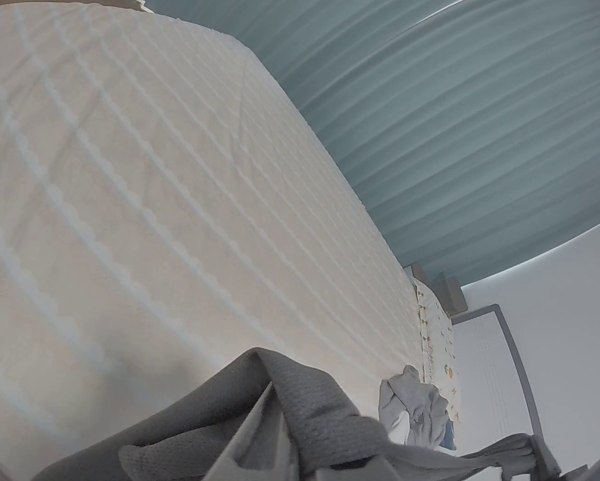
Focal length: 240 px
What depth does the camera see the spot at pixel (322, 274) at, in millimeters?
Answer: 538
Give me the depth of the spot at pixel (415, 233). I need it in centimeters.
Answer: 148.7
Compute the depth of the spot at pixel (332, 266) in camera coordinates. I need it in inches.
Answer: 23.5
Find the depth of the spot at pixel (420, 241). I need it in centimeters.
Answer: 150.6
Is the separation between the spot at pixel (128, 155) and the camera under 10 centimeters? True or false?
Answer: false
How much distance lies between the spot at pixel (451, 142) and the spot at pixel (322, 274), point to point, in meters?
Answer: 1.192
